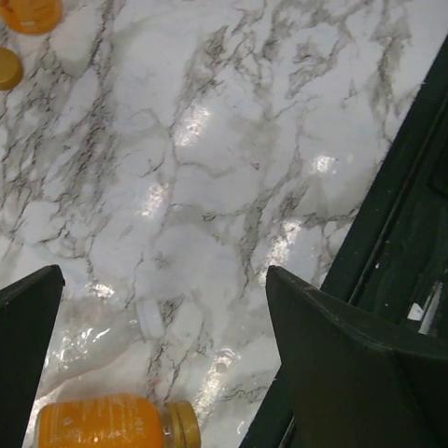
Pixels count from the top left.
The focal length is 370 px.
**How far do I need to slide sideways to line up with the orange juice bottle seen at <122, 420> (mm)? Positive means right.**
-34

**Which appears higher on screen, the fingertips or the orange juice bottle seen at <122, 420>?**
the fingertips

